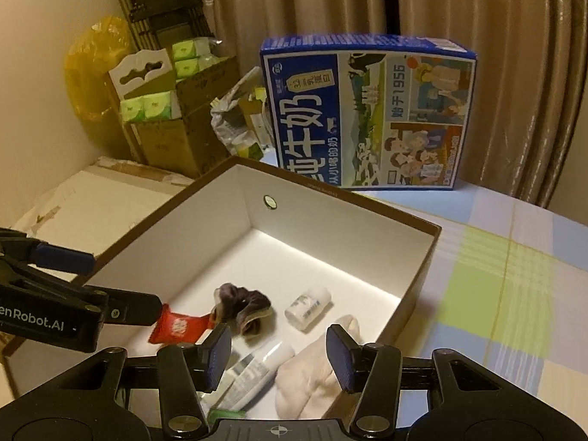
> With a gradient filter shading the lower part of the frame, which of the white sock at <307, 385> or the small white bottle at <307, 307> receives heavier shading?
The white sock
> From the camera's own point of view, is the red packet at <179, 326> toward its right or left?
Left
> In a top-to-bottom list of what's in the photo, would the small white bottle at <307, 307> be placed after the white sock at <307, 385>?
No
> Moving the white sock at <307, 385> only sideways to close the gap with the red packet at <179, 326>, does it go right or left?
Left
